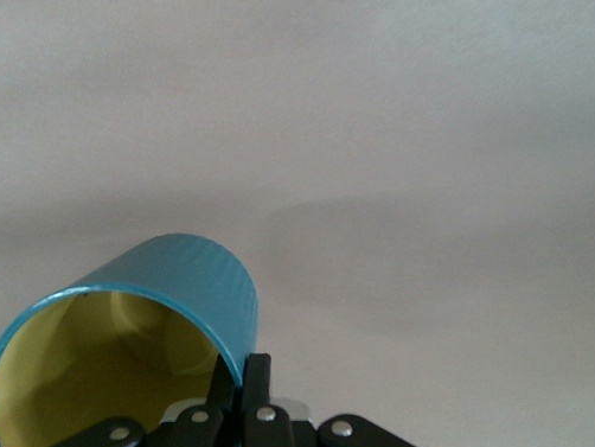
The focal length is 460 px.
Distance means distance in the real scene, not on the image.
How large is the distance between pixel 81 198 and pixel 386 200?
21.8 cm

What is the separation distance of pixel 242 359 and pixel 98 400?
0.252 ft

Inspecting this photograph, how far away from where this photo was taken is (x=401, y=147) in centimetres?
31.6

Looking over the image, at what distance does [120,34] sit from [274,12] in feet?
0.342

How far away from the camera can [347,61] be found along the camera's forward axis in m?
0.302

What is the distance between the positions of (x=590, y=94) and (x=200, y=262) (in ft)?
0.926

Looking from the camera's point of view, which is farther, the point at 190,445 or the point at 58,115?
the point at 58,115

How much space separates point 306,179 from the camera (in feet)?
1.055

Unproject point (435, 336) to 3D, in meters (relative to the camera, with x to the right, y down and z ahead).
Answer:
(0.103, 0.084, 0.350)

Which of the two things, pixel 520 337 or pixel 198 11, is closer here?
pixel 198 11

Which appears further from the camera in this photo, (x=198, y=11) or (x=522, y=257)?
(x=522, y=257)

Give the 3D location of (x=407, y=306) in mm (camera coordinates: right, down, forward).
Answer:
(81, 61, 344)

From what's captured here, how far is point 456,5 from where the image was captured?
0.293 metres

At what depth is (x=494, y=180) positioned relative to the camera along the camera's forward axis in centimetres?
32.1

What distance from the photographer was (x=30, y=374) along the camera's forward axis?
0.511 ft

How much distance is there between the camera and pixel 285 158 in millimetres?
318

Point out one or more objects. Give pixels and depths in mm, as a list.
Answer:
- cup (171, 286): 141 mm

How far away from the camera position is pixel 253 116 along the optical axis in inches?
12.25
